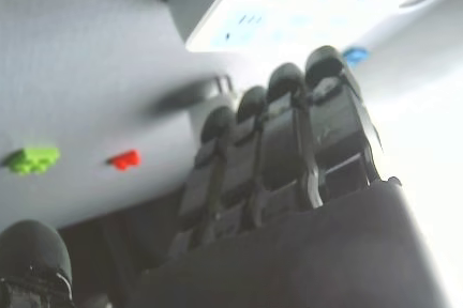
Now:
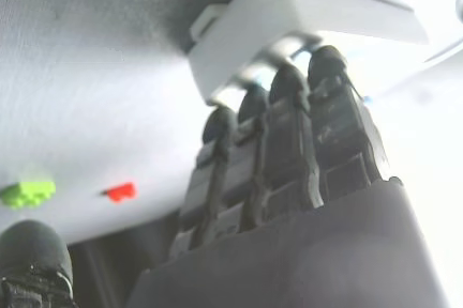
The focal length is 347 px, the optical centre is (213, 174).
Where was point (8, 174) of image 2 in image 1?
[11, 140]
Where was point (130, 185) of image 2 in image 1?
[133, 153]
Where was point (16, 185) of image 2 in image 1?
[20, 151]
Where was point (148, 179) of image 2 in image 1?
[150, 146]
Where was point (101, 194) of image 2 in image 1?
[106, 162]
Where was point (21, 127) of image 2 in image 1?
[16, 84]
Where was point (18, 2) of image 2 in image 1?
out of view
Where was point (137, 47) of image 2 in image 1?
out of view
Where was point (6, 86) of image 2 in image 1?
out of view
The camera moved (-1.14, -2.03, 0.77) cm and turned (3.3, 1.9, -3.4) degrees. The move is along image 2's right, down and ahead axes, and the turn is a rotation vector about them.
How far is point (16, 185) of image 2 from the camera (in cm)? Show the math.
Match in image 1: (20, 151)
Lens distortion: small
Without the rotation = (20, 151) rotated by (-3.3, -1.9, 3.4) degrees = (6, 159)
Disparity in y = 159 - 185 = -26 px
Pixels from centre = 159 - 174 = -15 px
Depth = (focal length * move down - pixels from centre * move ahead) / disparity = (347 * (-2.03) - (-15) * 0.77) / (-26) = (-704.41 - (-11.55)) / (-26) = -692.86 / (-26) = 26.6 cm
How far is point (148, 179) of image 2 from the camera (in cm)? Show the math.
Match in image 1: (150, 146)
Lens distortion: small
Without the rotation = (150, 146) rotated by (-3.3, -1.9, 3.4) degrees = (139, 162)
Disparity in y = 162 - 179 = -17 px
Pixels from centre = 162 - 174 = -12 px
Depth = (focal length * move down - pixels from centre * move ahead) / disparity = (347 * (-2.03) - (-12) * 0.77) / (-17) = (-704.41 - (-9.24)) / (-17) = -695.17 / (-17) = 40.9 cm
